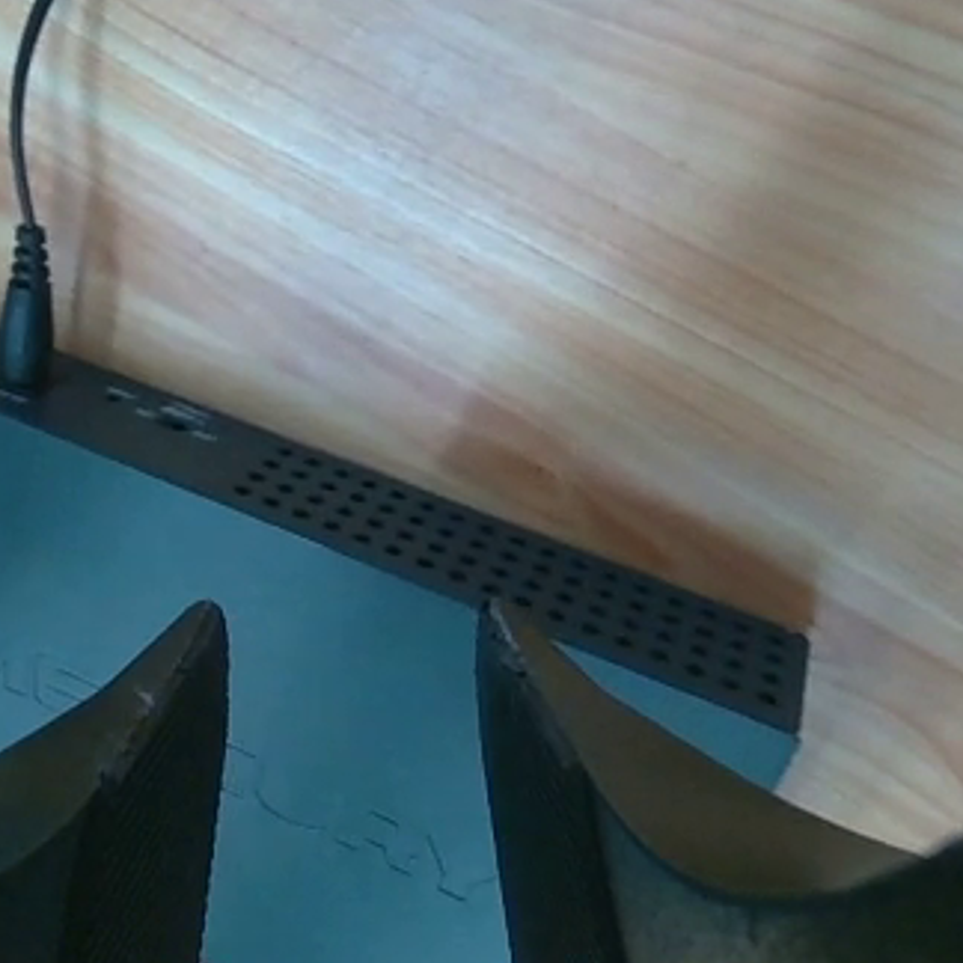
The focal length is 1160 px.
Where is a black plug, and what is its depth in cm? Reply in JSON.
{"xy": [28, 298], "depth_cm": 18.0}
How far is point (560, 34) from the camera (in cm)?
15.0
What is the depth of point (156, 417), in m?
0.186
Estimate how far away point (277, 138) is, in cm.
17.0
